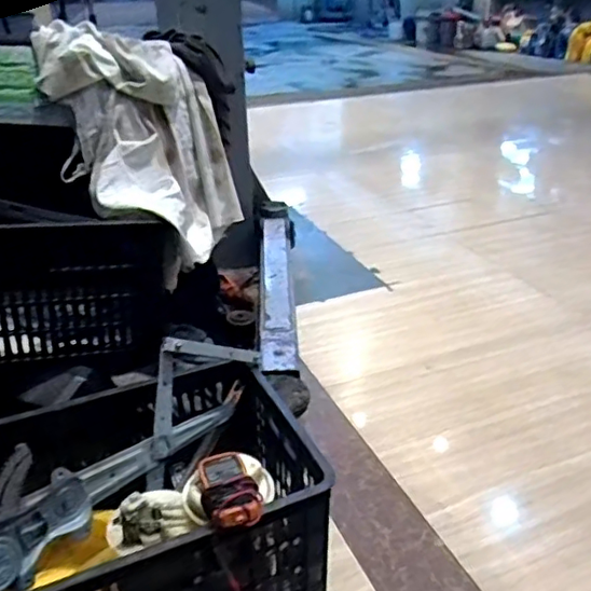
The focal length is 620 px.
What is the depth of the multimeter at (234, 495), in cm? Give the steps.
Edges: (230, 452), (230, 529)
Actual size ≈ 9.8 cm
Size in pixels = 529 - 452 = 77 px
Depth = focal length · actual size / size in pixels = 620 · 9.8 / 77 = 78.9 cm
